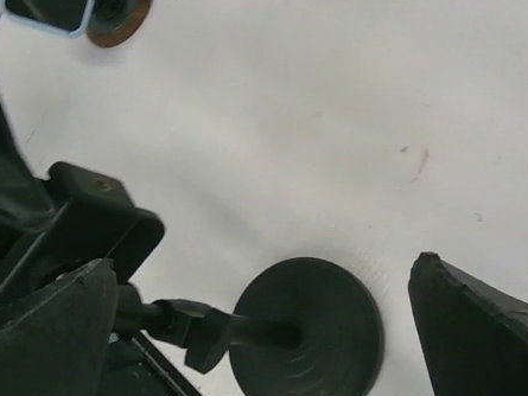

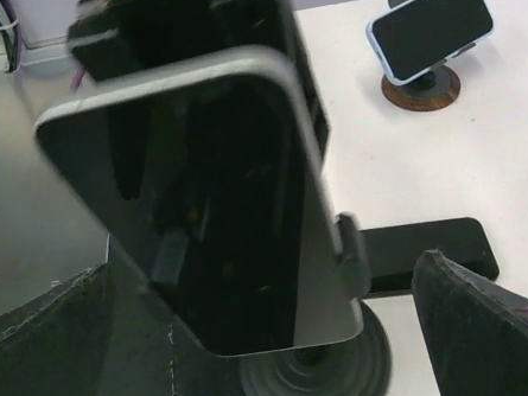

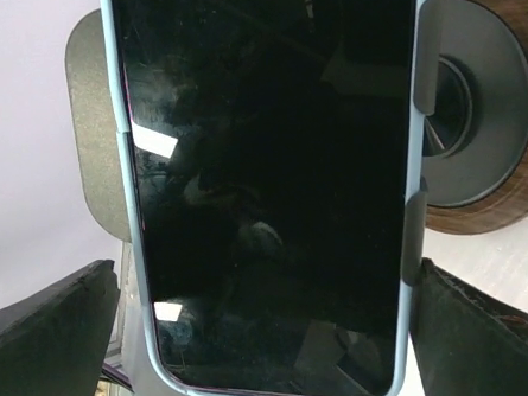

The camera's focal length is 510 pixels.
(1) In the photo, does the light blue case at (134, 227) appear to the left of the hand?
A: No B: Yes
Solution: B
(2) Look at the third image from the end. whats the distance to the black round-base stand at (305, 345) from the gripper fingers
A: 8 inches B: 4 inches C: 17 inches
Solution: A
